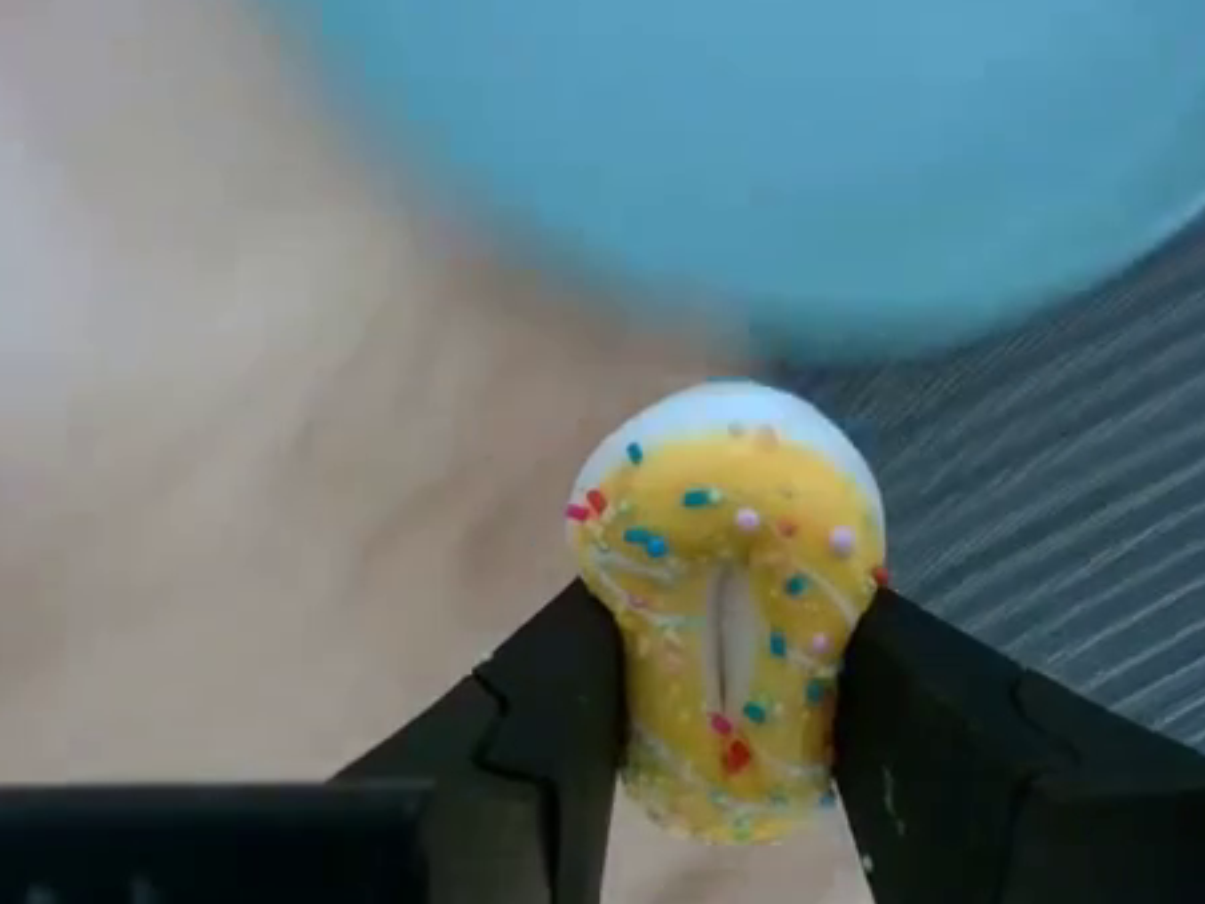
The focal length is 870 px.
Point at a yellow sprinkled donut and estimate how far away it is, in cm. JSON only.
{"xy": [723, 505], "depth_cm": 8.9}
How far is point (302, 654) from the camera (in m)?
0.16
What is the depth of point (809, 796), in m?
0.09
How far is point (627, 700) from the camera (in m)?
0.09
